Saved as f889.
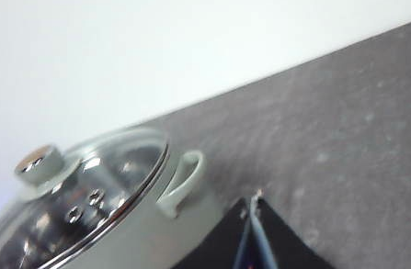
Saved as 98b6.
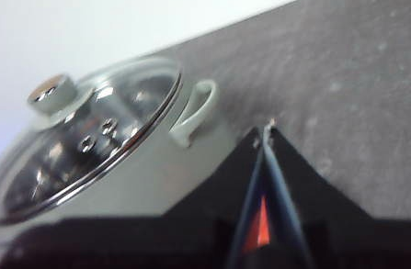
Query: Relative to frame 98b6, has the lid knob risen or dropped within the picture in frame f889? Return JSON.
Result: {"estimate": "dropped"}
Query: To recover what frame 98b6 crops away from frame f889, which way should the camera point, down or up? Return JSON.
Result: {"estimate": "up"}
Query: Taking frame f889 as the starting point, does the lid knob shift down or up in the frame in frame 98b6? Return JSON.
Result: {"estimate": "up"}
